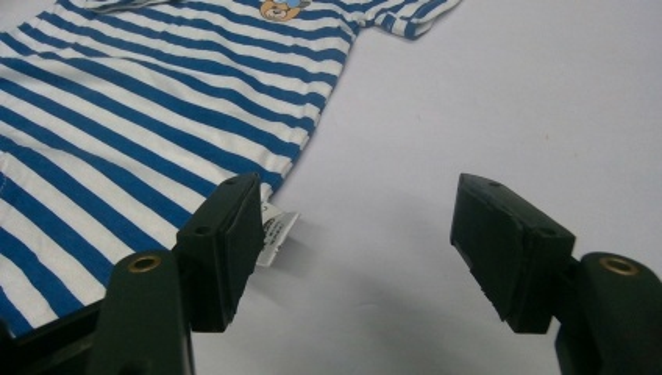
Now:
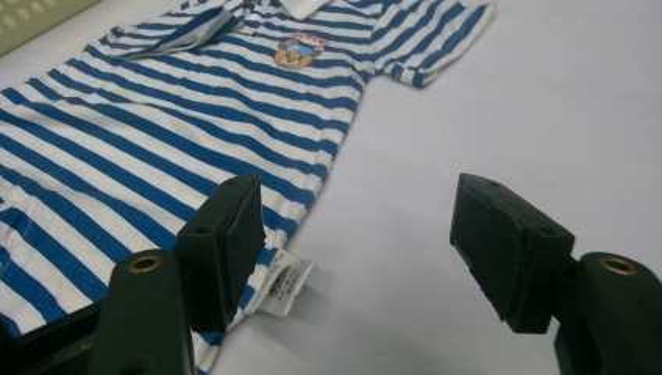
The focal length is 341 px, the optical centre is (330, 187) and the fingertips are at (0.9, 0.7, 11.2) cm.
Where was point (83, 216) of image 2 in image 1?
[61, 172]
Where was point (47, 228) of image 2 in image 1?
[23, 185]
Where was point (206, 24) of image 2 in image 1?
out of view
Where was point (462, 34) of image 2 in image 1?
out of view
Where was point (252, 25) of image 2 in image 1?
out of view
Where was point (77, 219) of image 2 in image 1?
[54, 175]
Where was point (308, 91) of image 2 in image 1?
[295, 44]
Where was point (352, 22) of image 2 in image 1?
out of view
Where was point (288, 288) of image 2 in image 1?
[271, 239]
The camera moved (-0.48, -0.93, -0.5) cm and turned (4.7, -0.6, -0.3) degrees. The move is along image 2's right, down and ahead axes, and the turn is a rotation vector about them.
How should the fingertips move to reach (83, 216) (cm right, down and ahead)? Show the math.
In image 1: (61, 172)
Lens distortion: small
Corrected for the turn = (61, 172) rotated by (-4.7, 0.6, 0.3) degrees = (67, 199)
Shift in y = 199 − 216 = -17 px
Pixels from centre = 199 − 187 = 12 px
Depth = (focal length × move down − pixels from centre × move ahead) / shift = (341 × (-0.93) − 12 × (-0.5)) / (-17) = (-317.13 − (-6)) / (-17) = -311.13 / (-17) = 18.3 cm
Right of the camera ≈ -13.4 cm
Down from the camera ≈ 1.6 cm
Offset = (right, down, depth) − fingertips = (-13.4, 1.6, 18.3) − (0.9, 0.7, 11.2) = (-14.3, 0.9, 7.1) cm
Is that point where the fingertips would close? no
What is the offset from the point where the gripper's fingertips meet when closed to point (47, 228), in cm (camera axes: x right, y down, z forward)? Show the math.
In image 1: (23, 185)
Lens distortion: small
Corrected for the turn = (23, 185) rotated by (-4.7, 0.6, 0.3) degrees = (29, 211)
Shift in x = 29 − 47 = -18 px
Pixels from centre = 29 − 330 = -301 px
Depth = (focal length × move right − pixels from centre × move ahead) / shift = (341 × (-0.48) − (-301) × (-0.5)) / (-18) = (-163.68 − 150.5) / (-18) = -314.18 / (-18) = 17.5 cm
Right of the camera ≈ -14.7 cm
Down from the camera ≈ 2.2 cm
Offset = (right, down, depth) − fingertips = (-14.7, 2.2, 17.5) − (0.9, 0.7, 11.2) = (-15.6, 1.5, 6.3) cm
Is that point where the fingertips would close? no
